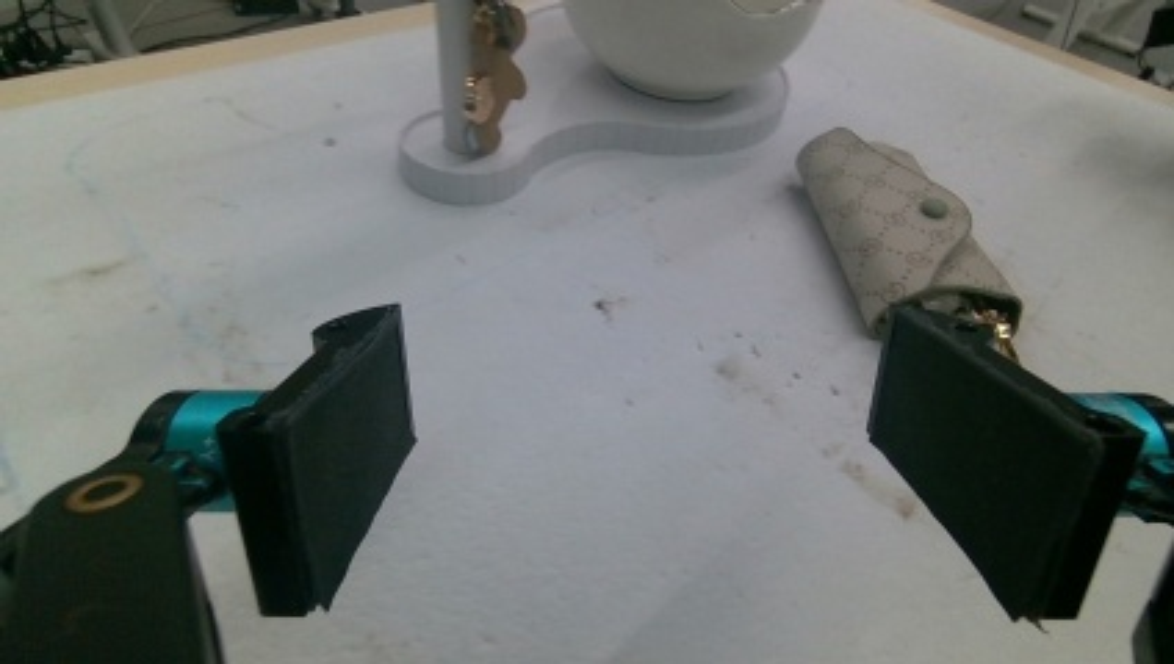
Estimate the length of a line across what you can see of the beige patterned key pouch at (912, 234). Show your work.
True span: about 5.5 cm
Opposite edges: (842, 270), (966, 208)
Span in the image = sqrt((966 - 842)^2 + (270 - 208)^2) = 139 px
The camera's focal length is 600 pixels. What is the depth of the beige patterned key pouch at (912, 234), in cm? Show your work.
Depth = focal length * true span / span in the image = 600 * 5.5 / 139 = 23.7 cm
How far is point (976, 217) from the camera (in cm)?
30.2
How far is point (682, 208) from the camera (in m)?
0.272
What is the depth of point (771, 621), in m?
0.154
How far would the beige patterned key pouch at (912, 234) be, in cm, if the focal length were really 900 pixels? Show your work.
Depth = focal length * true span / span in the image = 900 * 5.5 / 139 = 35.6 cm
